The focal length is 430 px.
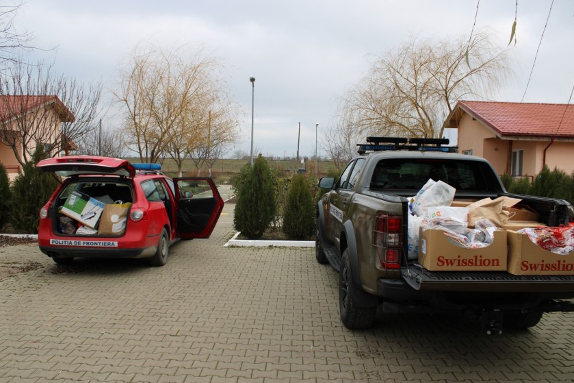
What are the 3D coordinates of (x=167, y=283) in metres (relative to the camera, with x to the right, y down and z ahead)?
(-1.78, 1.38, 6.40)

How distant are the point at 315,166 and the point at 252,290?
19938mm

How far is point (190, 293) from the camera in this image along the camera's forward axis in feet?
19.4

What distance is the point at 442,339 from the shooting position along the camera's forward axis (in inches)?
176

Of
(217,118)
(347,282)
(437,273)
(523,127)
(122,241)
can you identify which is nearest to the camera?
(437,273)

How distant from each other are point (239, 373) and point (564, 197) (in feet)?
35.9

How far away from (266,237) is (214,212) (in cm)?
233

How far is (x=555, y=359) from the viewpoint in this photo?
13.1 ft

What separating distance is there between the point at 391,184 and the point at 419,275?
2.01 m

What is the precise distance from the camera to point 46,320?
482 cm

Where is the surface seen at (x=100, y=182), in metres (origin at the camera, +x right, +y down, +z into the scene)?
(-3.03, -0.14, 7.00)

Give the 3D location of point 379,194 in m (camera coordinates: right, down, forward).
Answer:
(0.92, 0.03, 4.25)

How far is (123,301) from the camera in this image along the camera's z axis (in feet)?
18.2

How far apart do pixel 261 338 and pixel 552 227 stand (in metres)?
2.90

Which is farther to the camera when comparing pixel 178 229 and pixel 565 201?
pixel 178 229

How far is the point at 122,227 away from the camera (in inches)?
264

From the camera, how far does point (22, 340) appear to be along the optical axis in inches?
167

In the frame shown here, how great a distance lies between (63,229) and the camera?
686 cm

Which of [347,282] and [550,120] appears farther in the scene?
[550,120]

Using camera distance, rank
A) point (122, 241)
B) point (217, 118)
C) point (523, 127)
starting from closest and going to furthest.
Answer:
point (122, 241) < point (523, 127) < point (217, 118)

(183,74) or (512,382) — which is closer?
(512,382)

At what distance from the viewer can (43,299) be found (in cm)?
559

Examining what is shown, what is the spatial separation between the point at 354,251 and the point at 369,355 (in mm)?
983
